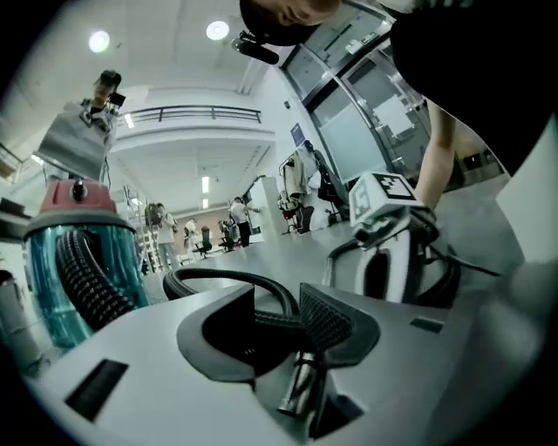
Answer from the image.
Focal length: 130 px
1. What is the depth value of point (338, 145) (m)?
2.147
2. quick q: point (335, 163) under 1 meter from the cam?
nope
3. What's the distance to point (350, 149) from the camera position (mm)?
2005
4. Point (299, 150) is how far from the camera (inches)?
82.6
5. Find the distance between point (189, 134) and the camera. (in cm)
204.4
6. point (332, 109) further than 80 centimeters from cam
yep
